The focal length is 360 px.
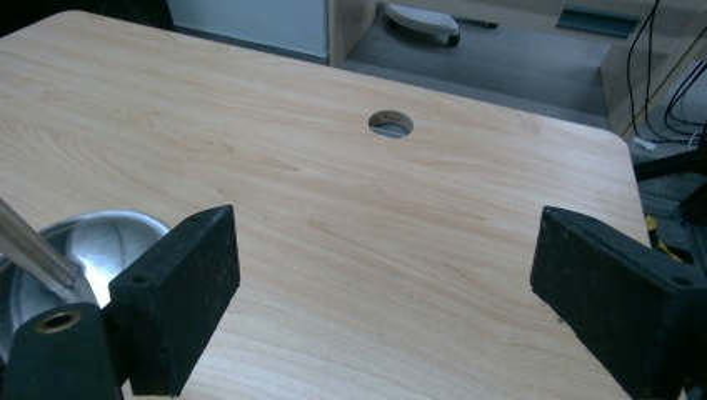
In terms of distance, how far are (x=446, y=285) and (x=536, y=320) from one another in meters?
0.066

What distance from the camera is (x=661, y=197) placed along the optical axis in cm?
121.4

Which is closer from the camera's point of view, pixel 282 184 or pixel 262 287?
pixel 262 287

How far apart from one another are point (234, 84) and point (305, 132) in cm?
13.1

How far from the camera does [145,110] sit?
1.315 feet

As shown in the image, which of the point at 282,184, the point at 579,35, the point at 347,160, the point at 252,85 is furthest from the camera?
the point at 579,35

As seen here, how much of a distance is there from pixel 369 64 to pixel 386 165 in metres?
1.430

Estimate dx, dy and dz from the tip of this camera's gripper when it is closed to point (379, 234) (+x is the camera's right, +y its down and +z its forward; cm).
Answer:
(1.3, 2.2, 18.9)

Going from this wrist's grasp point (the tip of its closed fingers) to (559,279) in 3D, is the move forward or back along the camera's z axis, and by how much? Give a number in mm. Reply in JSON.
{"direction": "back", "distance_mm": 26}

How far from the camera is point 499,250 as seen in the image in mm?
296

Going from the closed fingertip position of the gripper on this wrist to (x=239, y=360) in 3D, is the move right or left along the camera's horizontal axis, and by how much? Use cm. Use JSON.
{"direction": "left", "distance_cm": 8.2}

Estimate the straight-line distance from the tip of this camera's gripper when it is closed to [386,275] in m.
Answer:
0.173

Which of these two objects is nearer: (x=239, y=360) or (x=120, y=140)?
(x=239, y=360)

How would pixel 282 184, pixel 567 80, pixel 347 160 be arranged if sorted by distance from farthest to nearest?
pixel 567 80, pixel 347 160, pixel 282 184

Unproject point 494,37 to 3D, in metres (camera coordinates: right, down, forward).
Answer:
(0.740, -0.848, 1.883)

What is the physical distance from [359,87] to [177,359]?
415mm

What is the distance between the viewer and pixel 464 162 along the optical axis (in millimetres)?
363

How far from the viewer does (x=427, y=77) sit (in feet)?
5.260

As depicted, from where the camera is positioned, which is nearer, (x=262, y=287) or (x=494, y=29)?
(x=262, y=287)

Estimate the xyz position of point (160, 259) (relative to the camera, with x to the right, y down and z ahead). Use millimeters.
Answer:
(-37, 11, 69)

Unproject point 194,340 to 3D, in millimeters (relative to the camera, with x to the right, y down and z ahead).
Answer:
(-33, 29, 74)

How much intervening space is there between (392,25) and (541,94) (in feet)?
2.794

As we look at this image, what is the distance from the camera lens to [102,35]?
51.2 centimetres

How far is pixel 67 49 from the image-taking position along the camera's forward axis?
48.3cm

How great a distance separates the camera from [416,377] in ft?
0.757

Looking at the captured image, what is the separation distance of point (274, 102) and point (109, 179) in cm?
18.5

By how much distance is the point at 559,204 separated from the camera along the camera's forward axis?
332 millimetres
